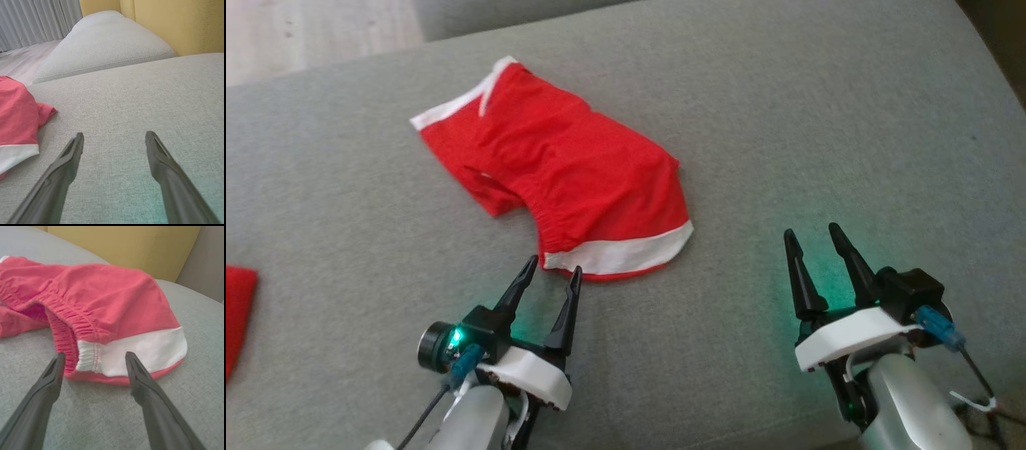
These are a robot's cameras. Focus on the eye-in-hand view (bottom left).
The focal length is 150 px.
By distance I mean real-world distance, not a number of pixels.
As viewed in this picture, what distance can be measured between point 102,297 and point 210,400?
139mm

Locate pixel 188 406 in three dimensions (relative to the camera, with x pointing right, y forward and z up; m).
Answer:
(0.066, 0.136, -0.060)

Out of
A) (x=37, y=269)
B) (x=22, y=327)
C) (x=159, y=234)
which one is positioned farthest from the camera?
(x=159, y=234)

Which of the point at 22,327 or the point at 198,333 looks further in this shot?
the point at 198,333

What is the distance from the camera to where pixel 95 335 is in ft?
0.361

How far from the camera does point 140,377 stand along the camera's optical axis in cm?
8.5

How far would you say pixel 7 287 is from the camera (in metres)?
0.140

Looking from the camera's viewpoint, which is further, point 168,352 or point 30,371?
point 168,352

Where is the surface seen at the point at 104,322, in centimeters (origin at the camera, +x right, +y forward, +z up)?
(-0.6, 11.6, 1.2)

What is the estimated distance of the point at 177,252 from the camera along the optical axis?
70.5cm

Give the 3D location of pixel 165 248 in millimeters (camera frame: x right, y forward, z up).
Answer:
(216, 654, 365)

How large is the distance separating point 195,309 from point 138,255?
1.447 ft

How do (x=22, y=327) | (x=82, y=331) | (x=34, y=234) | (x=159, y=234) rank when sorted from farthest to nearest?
(x=34, y=234)
(x=159, y=234)
(x=22, y=327)
(x=82, y=331)

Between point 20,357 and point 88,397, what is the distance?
67mm

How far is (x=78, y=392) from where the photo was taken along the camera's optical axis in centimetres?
11.3

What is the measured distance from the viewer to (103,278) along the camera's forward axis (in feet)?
0.486

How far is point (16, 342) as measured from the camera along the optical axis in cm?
13.2

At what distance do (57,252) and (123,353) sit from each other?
56.7 centimetres

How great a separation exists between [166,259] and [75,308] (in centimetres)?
70.8

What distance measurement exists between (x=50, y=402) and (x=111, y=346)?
6.7 centimetres

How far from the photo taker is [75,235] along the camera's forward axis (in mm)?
954

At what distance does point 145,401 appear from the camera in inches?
3.08

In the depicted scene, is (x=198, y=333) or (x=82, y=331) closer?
(x=82, y=331)
